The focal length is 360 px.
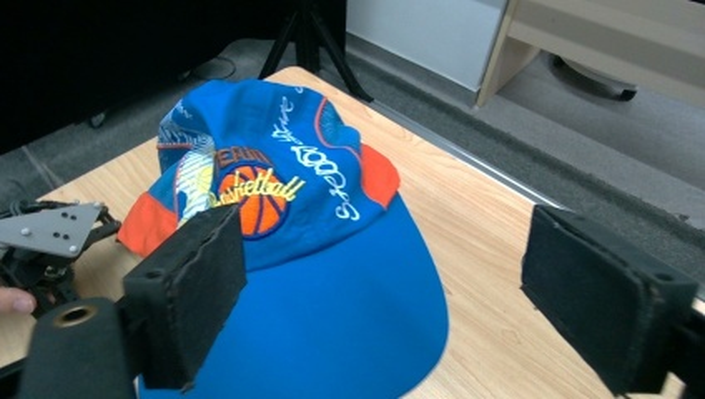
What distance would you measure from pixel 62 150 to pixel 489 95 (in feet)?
5.85

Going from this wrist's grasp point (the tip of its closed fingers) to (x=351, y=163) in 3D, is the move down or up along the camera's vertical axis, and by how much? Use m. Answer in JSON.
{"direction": "up", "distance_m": 0.025}

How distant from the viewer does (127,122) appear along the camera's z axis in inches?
60.85

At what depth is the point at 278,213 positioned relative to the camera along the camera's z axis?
162 millimetres

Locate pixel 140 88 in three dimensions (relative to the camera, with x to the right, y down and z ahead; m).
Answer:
(-0.947, -0.494, 1.608)

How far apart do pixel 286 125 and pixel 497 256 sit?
1.073ft

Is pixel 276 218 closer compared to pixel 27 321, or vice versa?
pixel 276 218

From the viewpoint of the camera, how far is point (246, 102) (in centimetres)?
20.3

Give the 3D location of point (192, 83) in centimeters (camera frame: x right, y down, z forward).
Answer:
(-76.8, -55.4, 172.9)

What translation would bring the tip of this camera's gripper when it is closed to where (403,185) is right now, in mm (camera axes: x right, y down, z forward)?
(64, -26, 399)

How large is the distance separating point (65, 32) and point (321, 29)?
36.05 inches

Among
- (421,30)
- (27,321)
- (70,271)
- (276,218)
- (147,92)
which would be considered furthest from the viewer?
(147,92)

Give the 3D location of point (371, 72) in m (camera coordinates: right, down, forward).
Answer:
(0.096, -0.620, 1.765)

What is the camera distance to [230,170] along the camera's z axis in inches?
6.29

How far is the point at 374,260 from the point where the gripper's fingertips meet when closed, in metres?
0.07

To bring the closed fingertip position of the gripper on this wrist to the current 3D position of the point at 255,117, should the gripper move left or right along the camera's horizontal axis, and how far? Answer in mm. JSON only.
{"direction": "left", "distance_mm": 64}

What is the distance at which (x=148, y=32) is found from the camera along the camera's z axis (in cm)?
150.5

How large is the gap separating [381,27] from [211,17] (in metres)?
0.80

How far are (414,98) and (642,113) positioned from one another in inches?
38.76

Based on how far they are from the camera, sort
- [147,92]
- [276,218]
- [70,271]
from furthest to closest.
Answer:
[147,92]
[70,271]
[276,218]

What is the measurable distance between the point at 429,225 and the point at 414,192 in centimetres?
5.8

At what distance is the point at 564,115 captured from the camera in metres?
1.54

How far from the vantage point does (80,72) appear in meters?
1.39

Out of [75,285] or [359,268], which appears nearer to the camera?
[359,268]

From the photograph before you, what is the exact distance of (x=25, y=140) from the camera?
4.510 feet

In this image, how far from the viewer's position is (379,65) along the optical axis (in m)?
1.80

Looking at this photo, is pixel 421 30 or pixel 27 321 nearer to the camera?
pixel 27 321
